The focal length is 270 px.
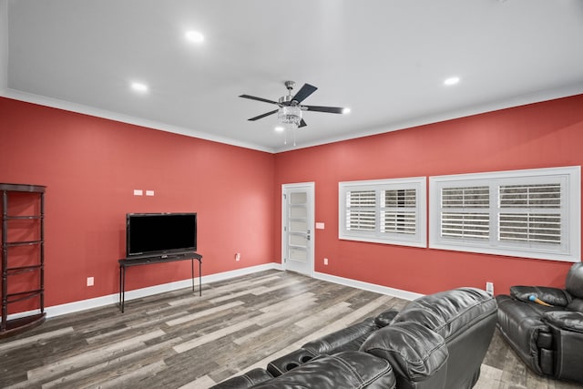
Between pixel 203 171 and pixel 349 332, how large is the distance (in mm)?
4374

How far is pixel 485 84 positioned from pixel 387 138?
175 cm

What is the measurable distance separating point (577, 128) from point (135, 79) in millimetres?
5187

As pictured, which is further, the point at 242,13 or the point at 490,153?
the point at 490,153

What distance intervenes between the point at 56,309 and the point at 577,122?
7.01 meters

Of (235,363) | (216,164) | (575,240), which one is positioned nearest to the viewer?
(235,363)

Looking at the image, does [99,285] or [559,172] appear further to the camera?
[99,285]

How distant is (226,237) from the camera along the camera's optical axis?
566 centimetres

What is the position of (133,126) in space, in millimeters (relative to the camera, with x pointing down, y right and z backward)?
(-1129, -2611, -4461)

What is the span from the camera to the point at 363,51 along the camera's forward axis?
8.36 ft

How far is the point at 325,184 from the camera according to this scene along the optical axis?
225 inches

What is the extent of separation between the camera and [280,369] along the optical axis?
4.42ft

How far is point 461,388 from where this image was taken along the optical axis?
1455 millimetres

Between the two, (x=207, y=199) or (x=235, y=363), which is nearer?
(x=235, y=363)

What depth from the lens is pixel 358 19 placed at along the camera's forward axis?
6.94 ft

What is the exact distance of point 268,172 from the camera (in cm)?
665

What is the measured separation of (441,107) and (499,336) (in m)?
3.02

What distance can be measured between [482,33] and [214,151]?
457cm

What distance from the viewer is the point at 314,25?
7.18 feet

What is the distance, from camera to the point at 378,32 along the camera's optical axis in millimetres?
2270

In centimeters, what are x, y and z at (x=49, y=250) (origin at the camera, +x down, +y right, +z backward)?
(75, -328, -366)

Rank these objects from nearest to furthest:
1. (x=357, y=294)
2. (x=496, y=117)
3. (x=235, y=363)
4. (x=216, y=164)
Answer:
1. (x=235, y=363)
2. (x=496, y=117)
3. (x=357, y=294)
4. (x=216, y=164)

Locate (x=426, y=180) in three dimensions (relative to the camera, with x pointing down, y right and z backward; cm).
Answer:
(-22, 216, -431)
